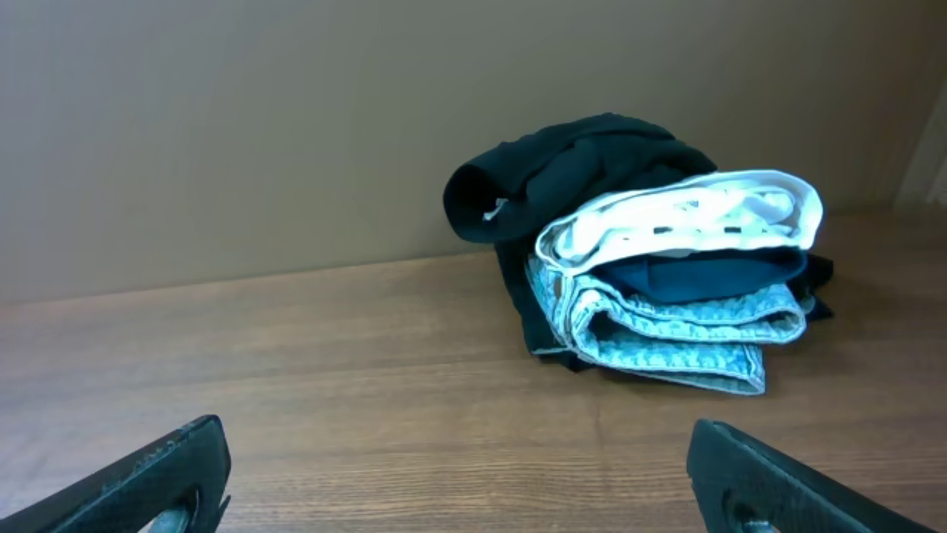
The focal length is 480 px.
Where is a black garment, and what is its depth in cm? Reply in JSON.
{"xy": [715, 274], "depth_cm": 34.9}
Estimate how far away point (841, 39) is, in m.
0.500
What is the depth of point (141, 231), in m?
0.630
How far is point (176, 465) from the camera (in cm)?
7.7
